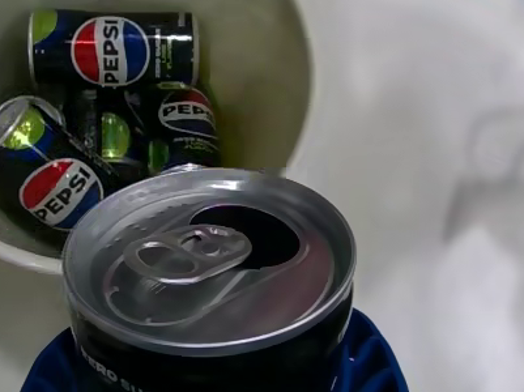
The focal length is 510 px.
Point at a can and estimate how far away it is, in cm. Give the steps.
Position in the image: (80, 49)
Edges: (29, 47), (197, 51)
Size in pixels = sqrt((197 - 29)**2 + (51 - 47)**2) = 168 px
Actual size ~ 10.4 cm
Distance = focal length * actual size / size in pixels = 510 * 10.4 / 168 = 31.6 cm
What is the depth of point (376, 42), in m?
0.55
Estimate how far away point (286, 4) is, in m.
0.28
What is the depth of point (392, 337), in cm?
45.8
